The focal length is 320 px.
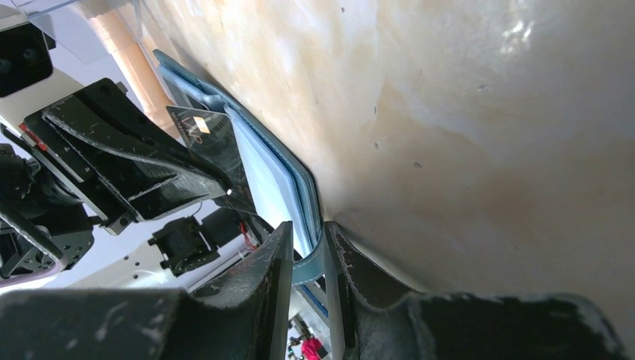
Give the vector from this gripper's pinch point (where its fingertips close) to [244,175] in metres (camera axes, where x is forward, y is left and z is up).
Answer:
(0.054, 0.042, 0.024)

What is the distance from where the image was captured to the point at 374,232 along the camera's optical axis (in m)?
0.110

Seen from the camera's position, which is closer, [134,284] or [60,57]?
[134,284]

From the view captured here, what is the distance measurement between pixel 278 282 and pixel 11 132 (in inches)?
9.17

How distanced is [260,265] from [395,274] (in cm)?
5.2

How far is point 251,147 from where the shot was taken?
159mm

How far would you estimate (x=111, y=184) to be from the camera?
0.231 m

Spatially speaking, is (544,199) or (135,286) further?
(135,286)

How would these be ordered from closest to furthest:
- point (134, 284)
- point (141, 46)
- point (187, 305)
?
point (187, 305)
point (141, 46)
point (134, 284)

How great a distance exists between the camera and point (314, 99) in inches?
3.57

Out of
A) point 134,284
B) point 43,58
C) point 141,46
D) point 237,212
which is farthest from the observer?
point 237,212

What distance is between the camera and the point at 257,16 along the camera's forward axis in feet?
0.296

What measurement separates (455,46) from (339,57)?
0.098 feet

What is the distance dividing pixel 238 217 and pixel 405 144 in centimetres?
54.3

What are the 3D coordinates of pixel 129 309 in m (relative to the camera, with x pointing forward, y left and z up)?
(0.032, 0.019, -0.013)

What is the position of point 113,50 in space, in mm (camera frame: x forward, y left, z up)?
(354, 226, 145)

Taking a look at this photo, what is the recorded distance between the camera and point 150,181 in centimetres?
23.9

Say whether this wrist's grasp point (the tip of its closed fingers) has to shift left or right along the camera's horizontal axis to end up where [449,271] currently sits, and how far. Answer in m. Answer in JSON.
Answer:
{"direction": "right", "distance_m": 0.038}

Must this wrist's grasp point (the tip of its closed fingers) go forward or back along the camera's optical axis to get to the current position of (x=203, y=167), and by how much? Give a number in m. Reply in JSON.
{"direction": "forward", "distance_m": 0.071}

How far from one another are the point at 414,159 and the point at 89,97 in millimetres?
242

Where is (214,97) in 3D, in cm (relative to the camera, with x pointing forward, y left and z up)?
(17.6, 5.6, 4.6)

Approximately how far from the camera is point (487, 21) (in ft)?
0.129

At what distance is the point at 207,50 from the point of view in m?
0.157

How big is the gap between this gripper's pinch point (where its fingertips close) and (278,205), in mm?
27

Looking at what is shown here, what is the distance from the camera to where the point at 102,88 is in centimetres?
23.0

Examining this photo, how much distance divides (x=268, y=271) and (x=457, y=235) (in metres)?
0.049

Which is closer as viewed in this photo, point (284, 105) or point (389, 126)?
point (389, 126)
